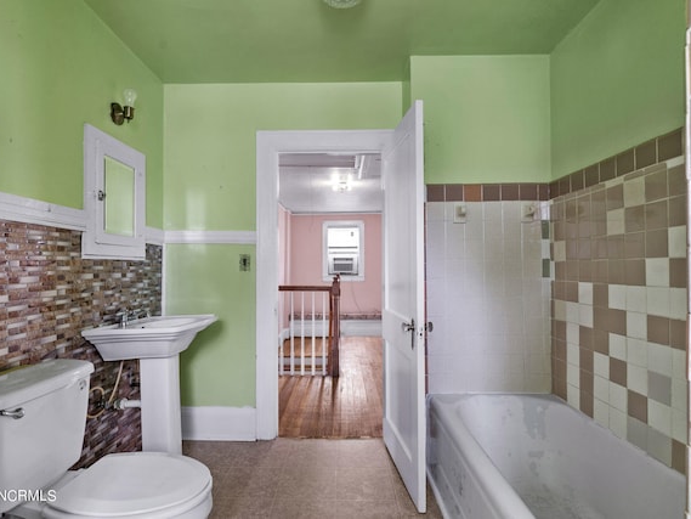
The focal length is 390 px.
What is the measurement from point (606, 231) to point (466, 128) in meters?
0.93

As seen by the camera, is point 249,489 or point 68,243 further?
point 249,489

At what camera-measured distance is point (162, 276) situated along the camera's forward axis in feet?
8.31

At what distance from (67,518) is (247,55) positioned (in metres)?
2.22

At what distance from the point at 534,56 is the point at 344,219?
15.8 feet

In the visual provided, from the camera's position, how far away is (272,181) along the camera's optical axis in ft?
8.33

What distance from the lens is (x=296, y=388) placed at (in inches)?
142

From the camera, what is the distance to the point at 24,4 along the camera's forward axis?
1.41 meters

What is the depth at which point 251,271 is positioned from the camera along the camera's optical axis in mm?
2544

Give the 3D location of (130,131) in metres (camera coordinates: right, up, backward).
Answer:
(-1.19, 0.70, -2.14)

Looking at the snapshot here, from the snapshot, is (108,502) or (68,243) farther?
(68,243)

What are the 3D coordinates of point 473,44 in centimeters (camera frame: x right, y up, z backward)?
(69, 117, -215)

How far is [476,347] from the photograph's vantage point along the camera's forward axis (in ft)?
7.28

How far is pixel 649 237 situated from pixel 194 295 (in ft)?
7.86

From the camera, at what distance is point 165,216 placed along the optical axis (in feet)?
8.35

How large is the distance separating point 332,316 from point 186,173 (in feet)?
7.32

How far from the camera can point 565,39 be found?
209cm

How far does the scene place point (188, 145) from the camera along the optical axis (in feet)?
8.35

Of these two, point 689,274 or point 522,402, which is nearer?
point 689,274

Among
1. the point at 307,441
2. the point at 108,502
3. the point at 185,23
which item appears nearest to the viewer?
the point at 108,502

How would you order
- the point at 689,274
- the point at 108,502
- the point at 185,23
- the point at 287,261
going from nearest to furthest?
the point at 689,274, the point at 108,502, the point at 185,23, the point at 287,261

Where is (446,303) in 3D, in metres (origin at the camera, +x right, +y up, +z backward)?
(0.57, -0.25, -2.22)

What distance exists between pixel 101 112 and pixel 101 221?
0.54 m
